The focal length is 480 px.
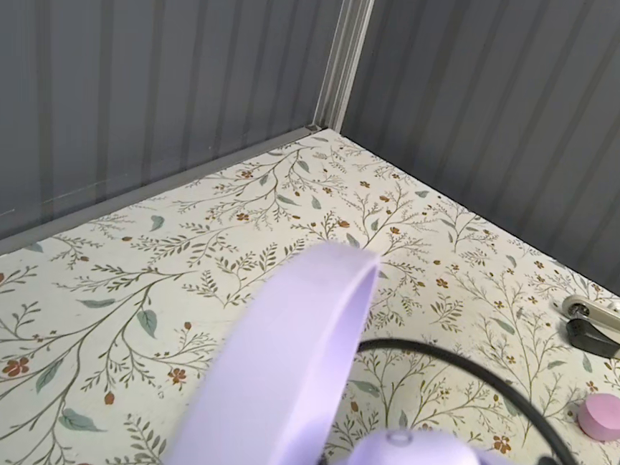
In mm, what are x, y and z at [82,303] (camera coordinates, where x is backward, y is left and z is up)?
(-476, 186, -55)

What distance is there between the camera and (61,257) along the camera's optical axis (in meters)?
0.513

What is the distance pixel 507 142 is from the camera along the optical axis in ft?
2.421

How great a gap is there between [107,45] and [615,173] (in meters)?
0.673

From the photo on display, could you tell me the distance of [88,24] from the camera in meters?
0.493

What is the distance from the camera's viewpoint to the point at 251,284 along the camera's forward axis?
532 mm

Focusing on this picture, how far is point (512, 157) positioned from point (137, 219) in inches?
21.49

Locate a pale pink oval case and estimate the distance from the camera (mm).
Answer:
(603,415), 445 mm

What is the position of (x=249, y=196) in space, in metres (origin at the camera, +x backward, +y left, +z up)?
(-0.651, 0.070, 0.044)

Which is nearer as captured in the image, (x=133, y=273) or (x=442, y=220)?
(x=133, y=273)

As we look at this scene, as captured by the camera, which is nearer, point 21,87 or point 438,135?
point 21,87

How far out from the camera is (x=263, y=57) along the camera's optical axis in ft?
2.323

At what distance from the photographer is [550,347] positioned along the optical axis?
1.785 ft

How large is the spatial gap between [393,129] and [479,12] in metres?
0.241

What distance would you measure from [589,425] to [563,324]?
16.0 cm

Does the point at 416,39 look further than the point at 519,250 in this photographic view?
Yes

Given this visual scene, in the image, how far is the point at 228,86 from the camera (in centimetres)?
67.9

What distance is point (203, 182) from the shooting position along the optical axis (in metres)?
0.653
